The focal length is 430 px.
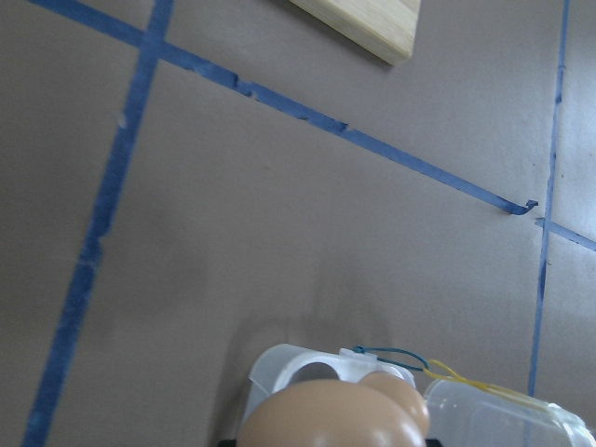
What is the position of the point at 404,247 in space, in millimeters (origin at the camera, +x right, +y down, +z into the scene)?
(78, 16, 320)

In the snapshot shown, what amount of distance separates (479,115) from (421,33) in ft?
0.294

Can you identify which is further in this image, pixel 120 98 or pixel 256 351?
pixel 256 351

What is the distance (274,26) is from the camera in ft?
0.869

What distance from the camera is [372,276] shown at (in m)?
0.301

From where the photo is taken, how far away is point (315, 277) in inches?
10.78

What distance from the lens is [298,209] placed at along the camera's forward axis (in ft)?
0.883

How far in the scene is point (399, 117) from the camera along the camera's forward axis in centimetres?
32.2

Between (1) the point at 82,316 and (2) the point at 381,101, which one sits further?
(2) the point at 381,101

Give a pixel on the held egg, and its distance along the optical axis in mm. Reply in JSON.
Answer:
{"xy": [331, 420], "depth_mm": 142}

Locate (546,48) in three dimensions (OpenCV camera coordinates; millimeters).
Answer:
(256, -183, 446)

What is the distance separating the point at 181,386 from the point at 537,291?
1.153ft

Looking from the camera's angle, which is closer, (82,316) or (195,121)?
(82,316)

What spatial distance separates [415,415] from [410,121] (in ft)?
0.703

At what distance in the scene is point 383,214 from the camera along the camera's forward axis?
0.309 metres

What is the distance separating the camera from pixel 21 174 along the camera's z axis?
19.0 centimetres

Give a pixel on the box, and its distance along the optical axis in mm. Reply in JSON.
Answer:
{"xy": [277, 364], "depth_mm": 234}

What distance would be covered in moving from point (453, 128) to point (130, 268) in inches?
10.81

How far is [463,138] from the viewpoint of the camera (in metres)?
0.363
